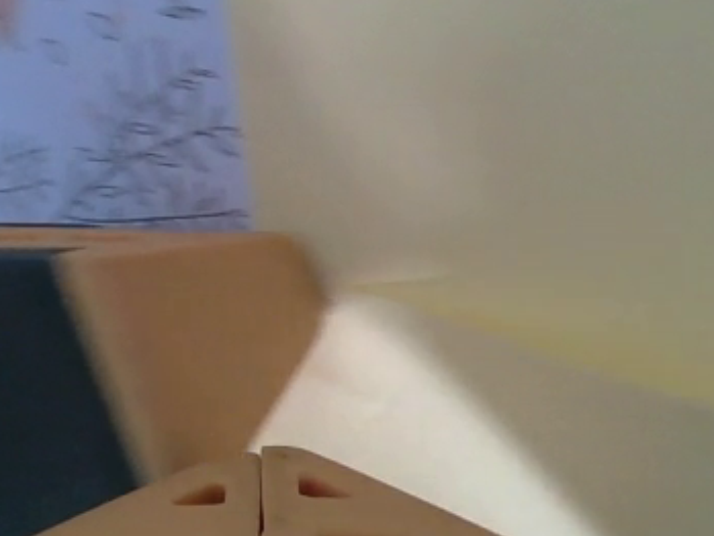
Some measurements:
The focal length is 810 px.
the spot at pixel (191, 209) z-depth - 130 millimetres.
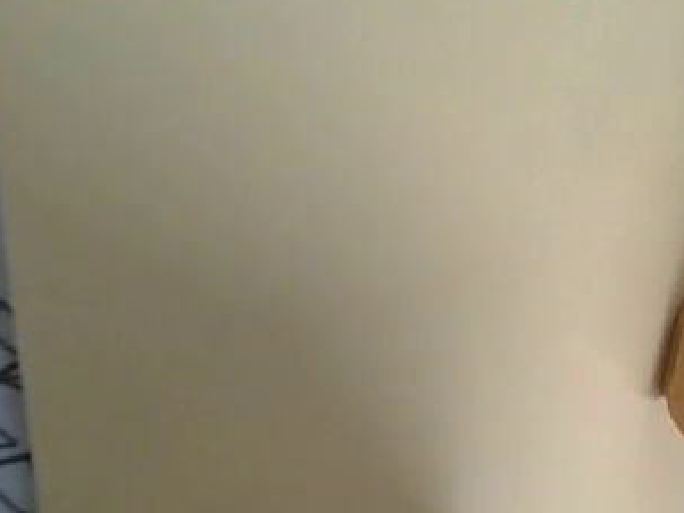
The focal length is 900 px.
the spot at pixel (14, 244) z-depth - 51 millimetres.
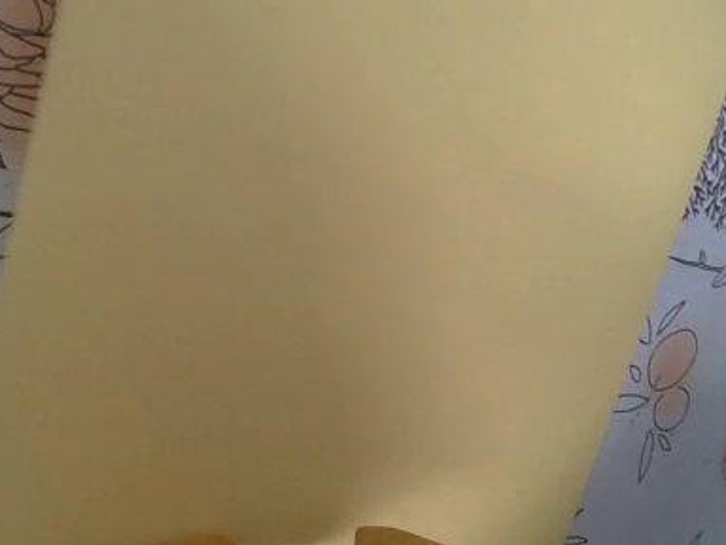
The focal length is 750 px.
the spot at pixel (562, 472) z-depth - 127 millimetres.
